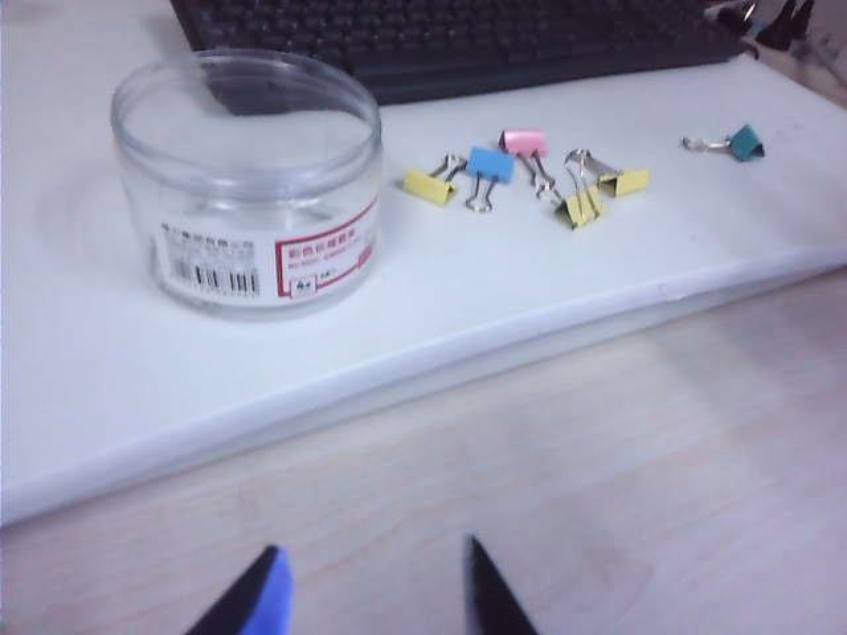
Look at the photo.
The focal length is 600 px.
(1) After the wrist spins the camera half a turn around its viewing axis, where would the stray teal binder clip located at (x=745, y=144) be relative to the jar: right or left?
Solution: Left.
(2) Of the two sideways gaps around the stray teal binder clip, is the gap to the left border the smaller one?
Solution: No.
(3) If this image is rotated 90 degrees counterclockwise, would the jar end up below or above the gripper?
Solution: Below.
